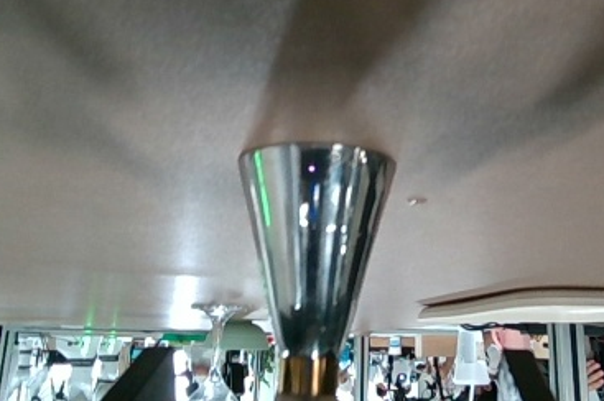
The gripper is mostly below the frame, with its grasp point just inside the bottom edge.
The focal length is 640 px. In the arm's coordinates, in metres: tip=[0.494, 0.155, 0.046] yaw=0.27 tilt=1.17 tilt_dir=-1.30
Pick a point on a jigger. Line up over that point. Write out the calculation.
Jigger: at (315, 194)
Where the gripper would land: (338, 179)
Gap right in the image ≈ -0.003 m
Gap up in the image ≈ 0.030 m (as if seen from straight overhead; perspective puts the point's pixel below the landing spot)
Image right, in the arm's axes = (cos(yaw), sin(yaw)) = (cos(0.27), sin(0.27)) = (0.964, 0.267)
Image up, in the arm's axes = (-sin(yaw), cos(yaw)) = (-0.267, 0.964)
Move = gap right * image right + gap up * image up = -0.003 * (0.964, 0.267) + 0.030 * (-0.267, 0.964) = (-0.011, 0.028) m
Target = tip + move = (0.494, 0.155) + (-0.011, 0.028) = (0.483, 0.183) m
Distance to move = sqrt((-0.011)^2 + 0.028^2) = 0.030 m
Lined up already (within 0.02 m)? 0.030 >= 0.02, so no
